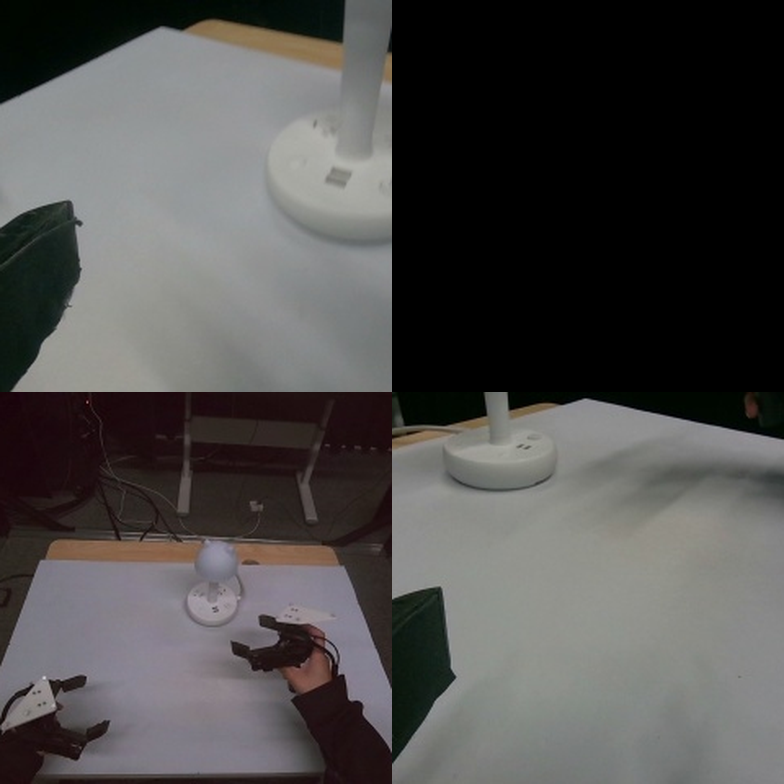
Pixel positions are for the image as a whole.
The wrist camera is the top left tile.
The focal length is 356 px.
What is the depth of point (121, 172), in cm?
31.8
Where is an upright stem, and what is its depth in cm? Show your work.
Position in the image: (367, 65)
Edges: (343, 77), (381, 80)
Size in the image = sqrt((381 - 343)**2 + (80 - 77)**2) = 38 px
Real size ~ 2.1 cm
Distance = focal length * real size / size in the image = 356 * 2.1 / 38 = 19.7 cm
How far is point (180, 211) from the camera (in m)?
0.27
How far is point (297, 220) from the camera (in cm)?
23.0
